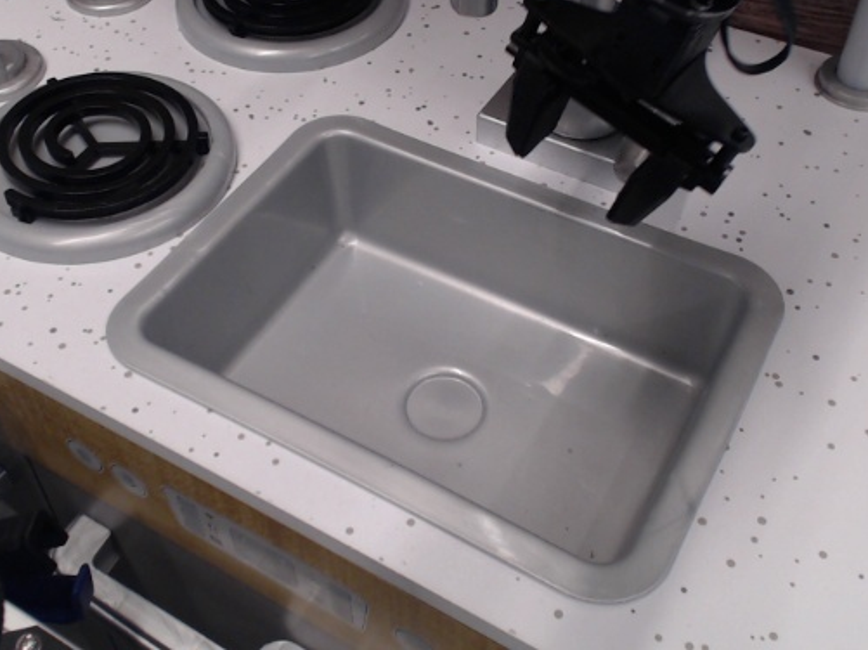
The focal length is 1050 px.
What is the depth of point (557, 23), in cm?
40.1
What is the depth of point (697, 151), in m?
0.40
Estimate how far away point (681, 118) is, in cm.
38.7
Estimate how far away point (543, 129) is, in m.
0.45
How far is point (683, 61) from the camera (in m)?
0.38
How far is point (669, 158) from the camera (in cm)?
39.5
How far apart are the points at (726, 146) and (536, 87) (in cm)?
7.8
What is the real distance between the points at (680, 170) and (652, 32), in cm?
5.5
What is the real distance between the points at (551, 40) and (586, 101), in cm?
2.8
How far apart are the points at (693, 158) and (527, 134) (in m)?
0.07
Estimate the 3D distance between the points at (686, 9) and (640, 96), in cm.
4.7
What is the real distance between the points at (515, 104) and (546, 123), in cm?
2.6
